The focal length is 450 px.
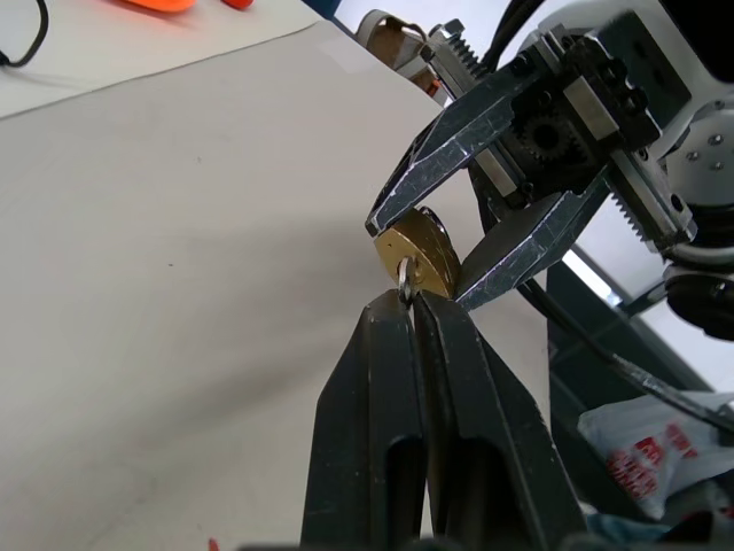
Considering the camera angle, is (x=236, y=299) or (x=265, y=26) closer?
(x=236, y=299)

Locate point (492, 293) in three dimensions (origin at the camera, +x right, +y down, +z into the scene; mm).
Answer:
(34, 5, 122)

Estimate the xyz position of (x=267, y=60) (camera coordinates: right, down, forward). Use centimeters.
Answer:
(-10.0, -21.9, 45.8)

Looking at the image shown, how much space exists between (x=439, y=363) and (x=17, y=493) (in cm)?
15.7

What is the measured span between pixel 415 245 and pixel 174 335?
0.459ft

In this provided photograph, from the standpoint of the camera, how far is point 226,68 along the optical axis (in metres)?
0.41

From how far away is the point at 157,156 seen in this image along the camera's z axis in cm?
28.4

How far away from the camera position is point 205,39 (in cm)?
42.2

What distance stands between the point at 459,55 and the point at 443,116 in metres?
0.04

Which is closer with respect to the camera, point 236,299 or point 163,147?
point 236,299

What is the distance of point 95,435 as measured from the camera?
167mm

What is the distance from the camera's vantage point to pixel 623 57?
0.427 ft

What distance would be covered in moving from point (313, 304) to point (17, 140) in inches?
7.04

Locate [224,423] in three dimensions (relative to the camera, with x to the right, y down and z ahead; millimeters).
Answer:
(-61, 63, 194)

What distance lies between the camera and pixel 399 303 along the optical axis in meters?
0.09

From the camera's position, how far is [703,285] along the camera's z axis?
0.28 metres

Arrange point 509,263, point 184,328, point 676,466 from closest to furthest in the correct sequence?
point 509,263 < point 184,328 < point 676,466

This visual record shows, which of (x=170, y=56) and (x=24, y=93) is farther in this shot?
(x=170, y=56)

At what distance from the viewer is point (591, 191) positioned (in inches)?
5.40

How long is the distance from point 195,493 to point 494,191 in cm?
15.8

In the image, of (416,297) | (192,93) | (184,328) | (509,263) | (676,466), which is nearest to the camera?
(416,297)

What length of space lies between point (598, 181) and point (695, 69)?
0.05 metres

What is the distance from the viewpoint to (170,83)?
1.134 feet
